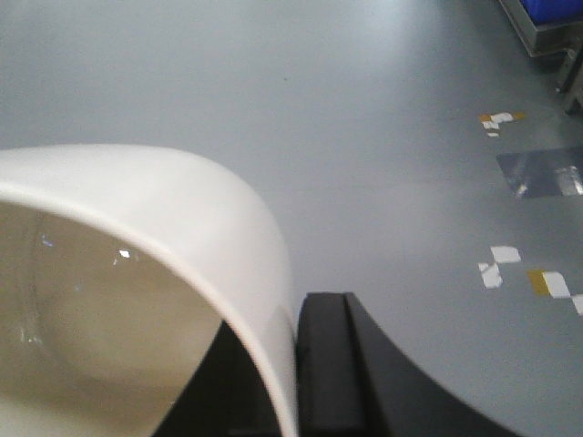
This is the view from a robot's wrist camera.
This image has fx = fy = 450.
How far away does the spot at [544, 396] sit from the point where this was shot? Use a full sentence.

The distance from the camera to the spot at [544, 396] is 957 mm.

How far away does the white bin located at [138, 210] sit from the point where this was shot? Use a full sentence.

The distance from the camera to the white bin located at [138, 210] is 92 mm.

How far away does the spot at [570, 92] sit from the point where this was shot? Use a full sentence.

The distance from the camera to the spot at [570, 92] is 1376 mm.

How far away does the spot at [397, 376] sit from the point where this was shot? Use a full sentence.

The distance from the camera to the spot at [397, 376] is 82 mm.

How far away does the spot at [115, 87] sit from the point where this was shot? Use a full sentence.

The distance from the camera to the spot at [115, 87] is 1762 mm.

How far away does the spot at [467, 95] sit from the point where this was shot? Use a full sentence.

The distance from the camera to the spot at [467, 95] is 1507 mm.

